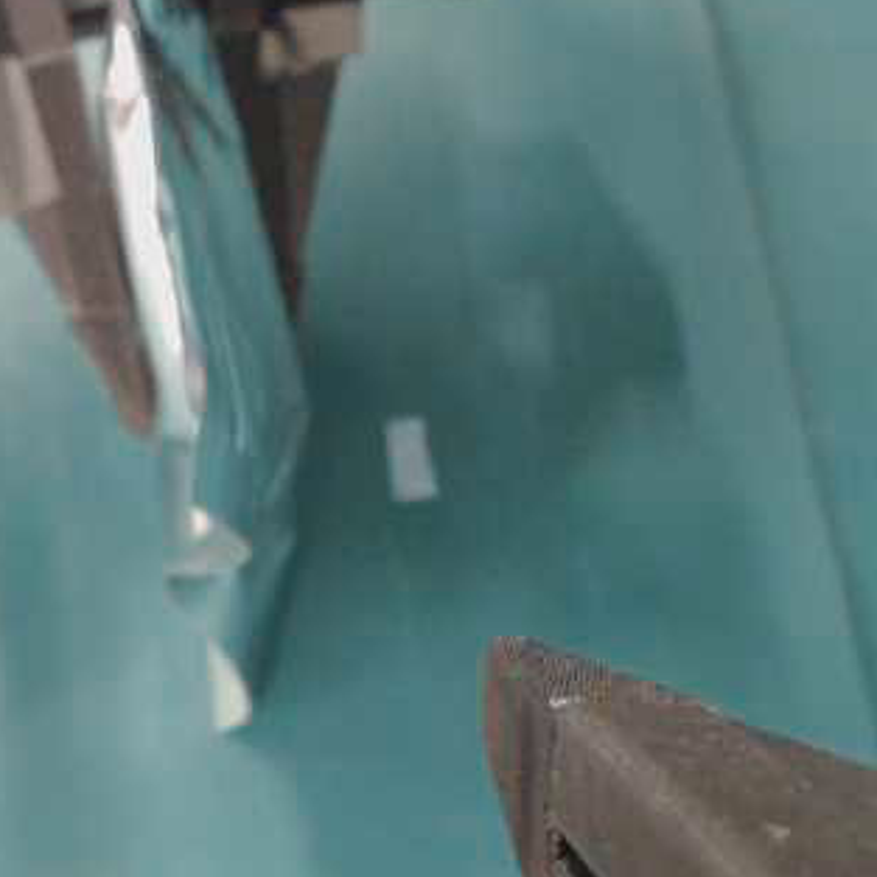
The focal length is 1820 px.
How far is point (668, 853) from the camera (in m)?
0.106
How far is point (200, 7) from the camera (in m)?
0.316
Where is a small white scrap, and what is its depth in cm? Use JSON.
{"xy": [410, 444], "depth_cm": 39.9}
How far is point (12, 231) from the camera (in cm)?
41.5
